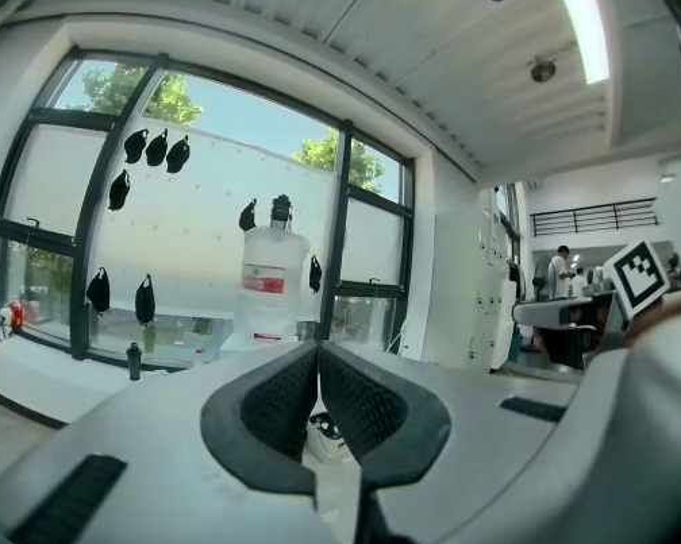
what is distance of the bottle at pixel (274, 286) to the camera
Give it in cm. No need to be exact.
~74 centimeters

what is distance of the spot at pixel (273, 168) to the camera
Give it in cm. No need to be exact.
~133 centimeters

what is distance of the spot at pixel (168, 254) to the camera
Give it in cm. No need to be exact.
~99 centimeters

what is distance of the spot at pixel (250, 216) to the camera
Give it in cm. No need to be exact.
~126 centimeters

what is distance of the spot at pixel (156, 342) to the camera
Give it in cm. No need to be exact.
~97 centimeters

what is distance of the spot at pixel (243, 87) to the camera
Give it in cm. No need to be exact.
~108 centimeters

